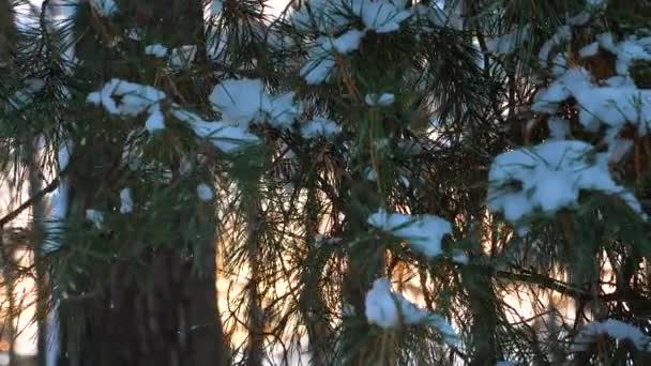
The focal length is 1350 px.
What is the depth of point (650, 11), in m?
2.35
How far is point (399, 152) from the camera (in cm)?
240.5
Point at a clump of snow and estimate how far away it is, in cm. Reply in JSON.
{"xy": [549, 179], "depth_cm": 186.7}
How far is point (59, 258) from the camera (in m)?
2.20
